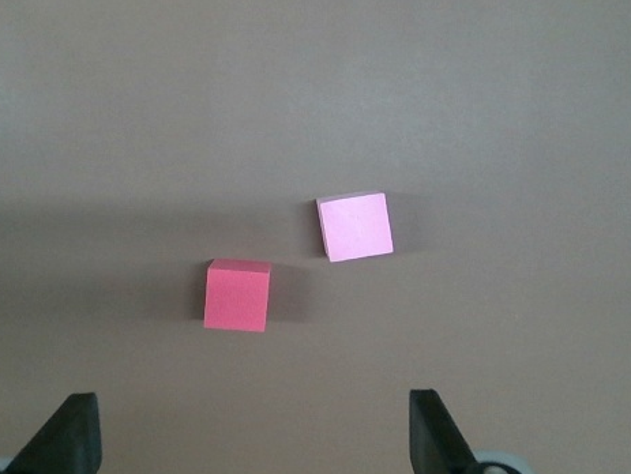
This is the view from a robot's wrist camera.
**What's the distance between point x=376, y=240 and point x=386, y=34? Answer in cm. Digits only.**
21.5

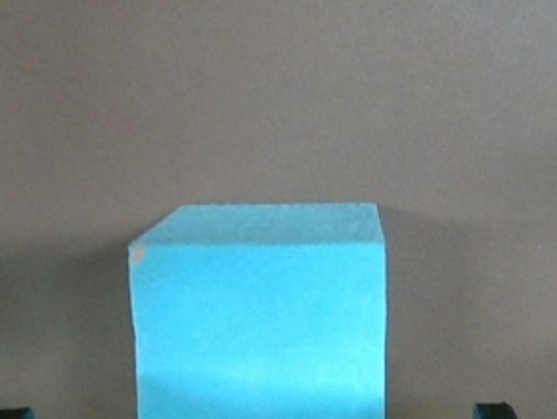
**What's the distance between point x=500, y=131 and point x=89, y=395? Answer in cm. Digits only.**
15.0

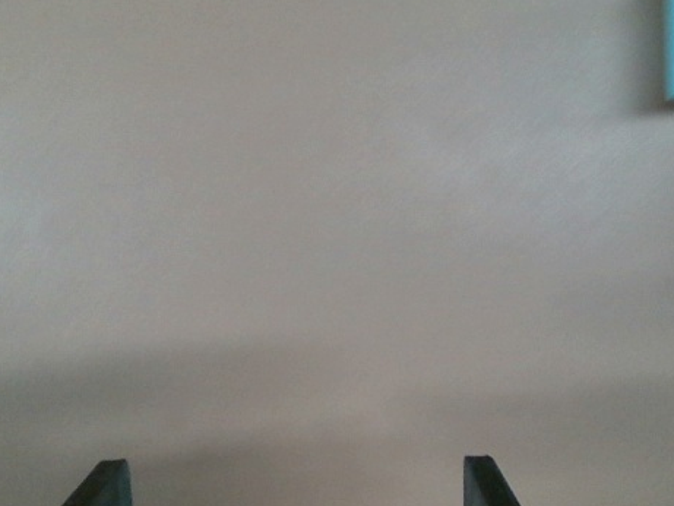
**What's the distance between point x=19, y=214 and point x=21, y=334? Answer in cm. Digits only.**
6.5

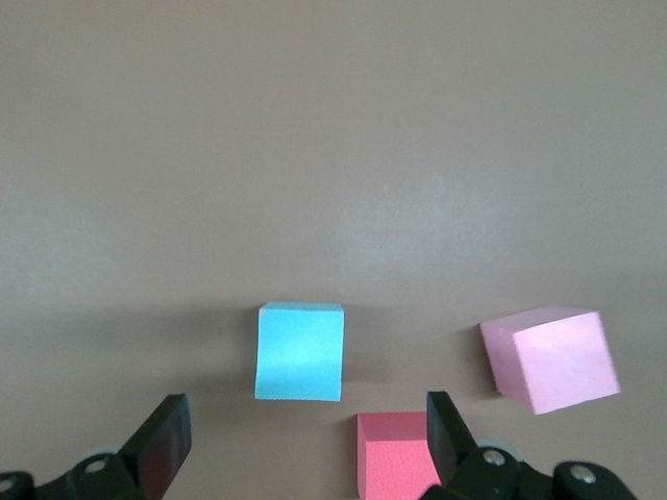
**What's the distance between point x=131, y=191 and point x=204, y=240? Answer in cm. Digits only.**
7.2

